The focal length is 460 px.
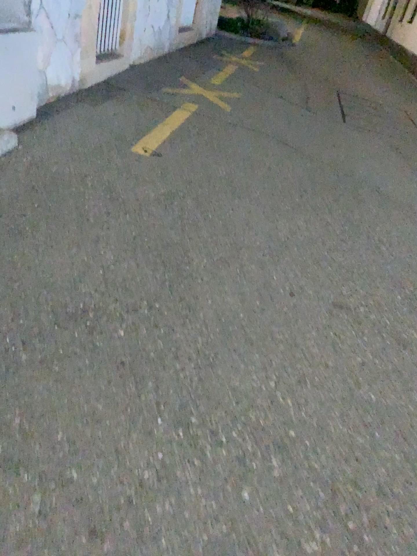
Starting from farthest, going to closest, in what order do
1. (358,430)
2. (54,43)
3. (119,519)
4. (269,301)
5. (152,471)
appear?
(54,43) > (269,301) > (358,430) > (152,471) > (119,519)

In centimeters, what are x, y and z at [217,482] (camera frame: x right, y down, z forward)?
(3, 64, 142)

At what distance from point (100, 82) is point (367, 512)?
14.9 ft

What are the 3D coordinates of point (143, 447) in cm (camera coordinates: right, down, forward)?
(-20, 55, 146)

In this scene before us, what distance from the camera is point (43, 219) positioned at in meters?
2.40

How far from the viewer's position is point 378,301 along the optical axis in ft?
8.22

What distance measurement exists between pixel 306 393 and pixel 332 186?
7.95 ft

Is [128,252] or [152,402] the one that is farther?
[128,252]

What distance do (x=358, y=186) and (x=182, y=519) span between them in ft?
11.0

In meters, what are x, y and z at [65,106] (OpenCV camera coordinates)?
(-1.20, -1.40, 3.91)

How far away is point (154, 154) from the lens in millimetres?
3486

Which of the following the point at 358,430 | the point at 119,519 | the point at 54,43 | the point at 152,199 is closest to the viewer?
the point at 119,519

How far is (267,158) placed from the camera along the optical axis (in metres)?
4.01

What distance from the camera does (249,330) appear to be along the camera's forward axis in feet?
6.75

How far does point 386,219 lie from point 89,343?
260 centimetres

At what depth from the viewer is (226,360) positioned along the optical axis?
6.15 ft

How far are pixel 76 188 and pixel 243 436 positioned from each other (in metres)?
1.82

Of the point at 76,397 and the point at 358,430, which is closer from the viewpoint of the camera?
the point at 76,397

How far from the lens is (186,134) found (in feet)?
13.2

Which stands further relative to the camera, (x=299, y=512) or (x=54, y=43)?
(x=54, y=43)

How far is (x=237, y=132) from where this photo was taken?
439cm

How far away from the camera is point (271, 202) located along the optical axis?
328cm

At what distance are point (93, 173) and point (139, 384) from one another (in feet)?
5.69
